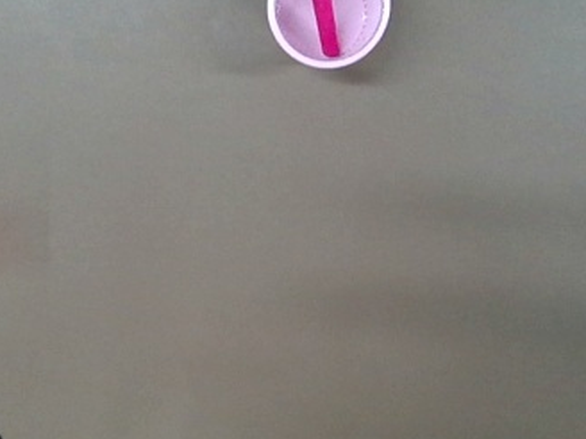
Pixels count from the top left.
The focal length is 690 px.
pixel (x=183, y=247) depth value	65 cm
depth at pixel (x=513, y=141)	63 cm
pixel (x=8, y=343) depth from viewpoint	66 cm
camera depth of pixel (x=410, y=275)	66 cm
